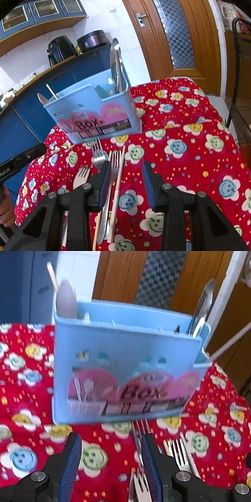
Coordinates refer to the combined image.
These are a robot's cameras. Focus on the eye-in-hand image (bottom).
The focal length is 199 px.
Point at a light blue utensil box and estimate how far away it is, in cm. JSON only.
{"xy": [127, 366], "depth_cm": 18.8}
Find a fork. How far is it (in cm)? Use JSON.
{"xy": [143, 501], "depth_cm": 16.7}
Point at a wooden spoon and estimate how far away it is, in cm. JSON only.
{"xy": [66, 299], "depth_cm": 14.0}
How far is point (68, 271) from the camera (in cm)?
119.8
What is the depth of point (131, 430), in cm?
23.7
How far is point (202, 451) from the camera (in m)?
0.239
